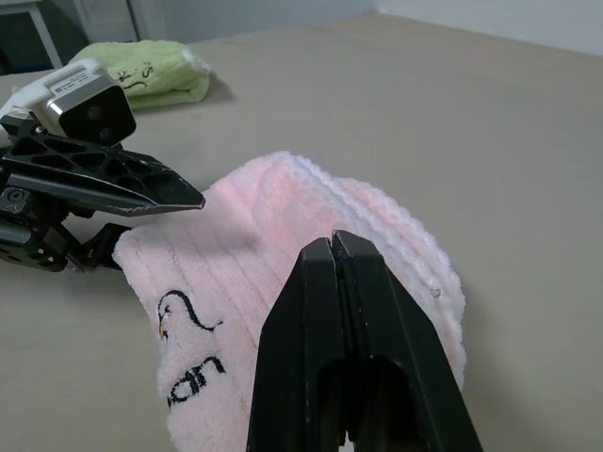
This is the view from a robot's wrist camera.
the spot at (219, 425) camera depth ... 11.1 cm
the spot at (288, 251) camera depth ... 15.7 cm
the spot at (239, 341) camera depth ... 12.9 cm
